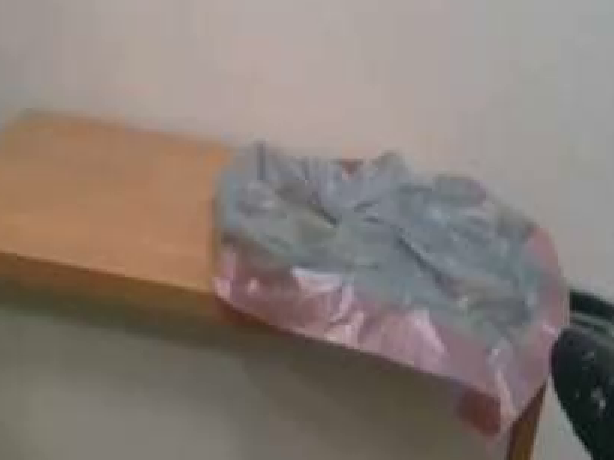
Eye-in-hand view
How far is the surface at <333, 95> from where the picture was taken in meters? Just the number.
0.731

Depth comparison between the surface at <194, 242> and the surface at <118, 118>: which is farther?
surface at <118, 118>

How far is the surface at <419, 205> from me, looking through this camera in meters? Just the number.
0.502

